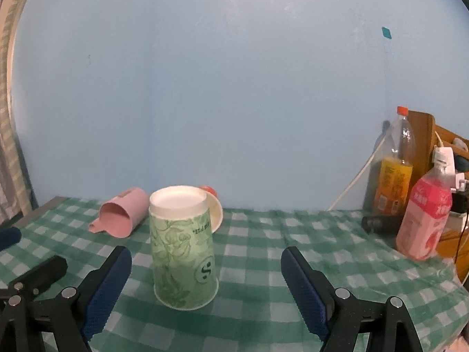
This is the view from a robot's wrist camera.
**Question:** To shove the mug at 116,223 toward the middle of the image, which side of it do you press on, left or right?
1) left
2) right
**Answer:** 1)

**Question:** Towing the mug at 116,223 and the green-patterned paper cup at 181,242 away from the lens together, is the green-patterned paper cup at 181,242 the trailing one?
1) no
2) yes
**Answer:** 2)

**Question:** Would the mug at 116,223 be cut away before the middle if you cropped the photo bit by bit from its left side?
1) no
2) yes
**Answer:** 2)

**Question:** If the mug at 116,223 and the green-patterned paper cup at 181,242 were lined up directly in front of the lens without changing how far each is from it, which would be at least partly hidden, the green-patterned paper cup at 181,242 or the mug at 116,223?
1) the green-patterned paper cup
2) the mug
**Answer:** 2)

